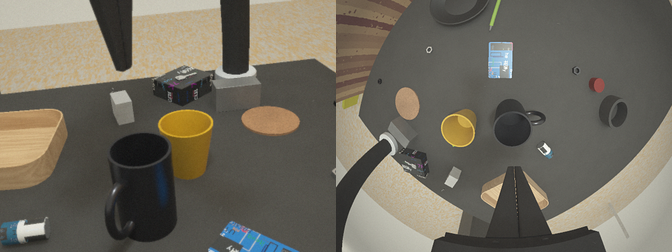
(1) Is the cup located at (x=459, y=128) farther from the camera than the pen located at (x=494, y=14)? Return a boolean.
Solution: true
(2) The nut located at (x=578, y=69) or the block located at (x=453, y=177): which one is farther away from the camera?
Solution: block
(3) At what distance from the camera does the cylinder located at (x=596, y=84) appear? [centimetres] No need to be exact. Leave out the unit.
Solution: 27
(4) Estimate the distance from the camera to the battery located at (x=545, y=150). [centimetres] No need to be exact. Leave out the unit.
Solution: 34
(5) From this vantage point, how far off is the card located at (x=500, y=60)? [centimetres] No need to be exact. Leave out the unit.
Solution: 28
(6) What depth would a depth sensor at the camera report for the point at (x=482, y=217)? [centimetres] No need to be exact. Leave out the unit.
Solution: 52
